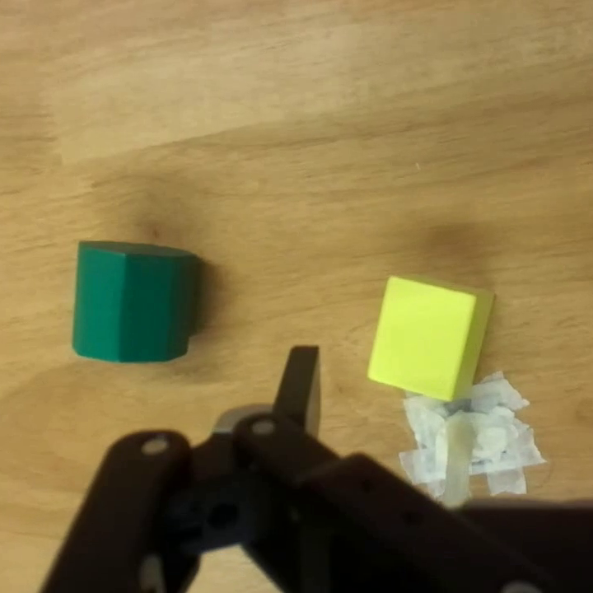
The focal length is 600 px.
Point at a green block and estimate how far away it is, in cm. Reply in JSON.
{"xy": [133, 302], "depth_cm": 19.9}
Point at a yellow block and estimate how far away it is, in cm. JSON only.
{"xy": [422, 337], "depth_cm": 18.5}
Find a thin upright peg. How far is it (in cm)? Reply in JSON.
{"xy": [457, 461], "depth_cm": 21.1}
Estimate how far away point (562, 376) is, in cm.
20.7
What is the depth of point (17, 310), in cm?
25.0
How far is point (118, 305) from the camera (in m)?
0.20
